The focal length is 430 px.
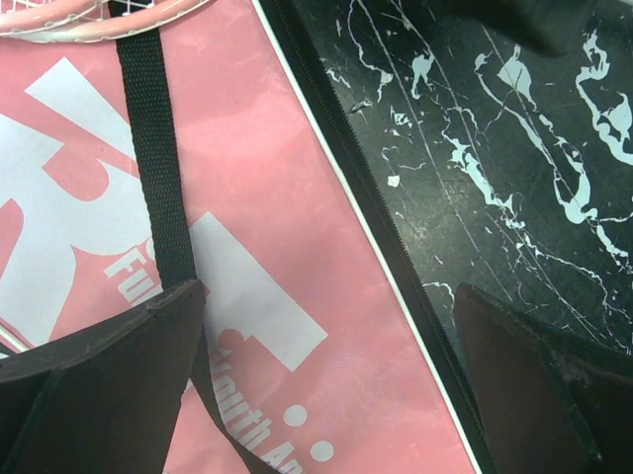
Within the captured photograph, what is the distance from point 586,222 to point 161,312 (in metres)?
0.216

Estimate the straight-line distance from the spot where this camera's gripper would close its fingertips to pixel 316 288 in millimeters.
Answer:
54

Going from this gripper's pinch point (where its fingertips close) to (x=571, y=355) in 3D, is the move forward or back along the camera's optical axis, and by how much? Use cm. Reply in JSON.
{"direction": "back", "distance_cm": 6.7}

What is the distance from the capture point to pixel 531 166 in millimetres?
215

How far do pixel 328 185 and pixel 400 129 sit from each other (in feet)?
0.150

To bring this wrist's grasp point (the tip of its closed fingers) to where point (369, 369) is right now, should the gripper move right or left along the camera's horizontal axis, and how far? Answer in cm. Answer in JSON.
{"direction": "right", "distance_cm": 2.2}

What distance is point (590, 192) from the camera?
220 millimetres

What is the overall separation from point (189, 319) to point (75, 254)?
9.0 cm

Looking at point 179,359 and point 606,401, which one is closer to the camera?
point 606,401

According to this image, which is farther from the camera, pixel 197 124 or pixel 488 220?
pixel 488 220

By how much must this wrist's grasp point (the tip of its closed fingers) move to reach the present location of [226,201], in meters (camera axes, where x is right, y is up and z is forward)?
(-0.044, 0.035, 0.046)

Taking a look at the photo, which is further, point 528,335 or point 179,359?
point 179,359

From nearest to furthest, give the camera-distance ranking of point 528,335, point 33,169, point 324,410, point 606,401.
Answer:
point 606,401 < point 528,335 < point 33,169 < point 324,410

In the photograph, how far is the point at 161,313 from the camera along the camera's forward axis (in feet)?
0.380

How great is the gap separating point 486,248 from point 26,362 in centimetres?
20.0

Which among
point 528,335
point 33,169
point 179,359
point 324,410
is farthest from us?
point 324,410

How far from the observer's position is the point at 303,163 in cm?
19.8

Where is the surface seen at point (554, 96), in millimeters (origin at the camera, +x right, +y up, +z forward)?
(120, 71, 211)

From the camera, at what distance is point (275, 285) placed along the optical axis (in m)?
0.200

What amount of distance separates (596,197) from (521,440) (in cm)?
17.5

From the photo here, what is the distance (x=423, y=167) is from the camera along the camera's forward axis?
0.695 ft

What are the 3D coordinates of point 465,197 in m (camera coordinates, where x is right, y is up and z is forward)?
(0.076, 0.020, 0.215)

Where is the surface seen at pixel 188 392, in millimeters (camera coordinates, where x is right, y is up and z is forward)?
(-60, -74, 204)

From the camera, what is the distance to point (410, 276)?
0.720 feet

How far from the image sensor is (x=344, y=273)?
20.4 centimetres

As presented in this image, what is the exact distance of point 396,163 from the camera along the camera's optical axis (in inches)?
8.29

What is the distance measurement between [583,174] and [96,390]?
9.25 inches
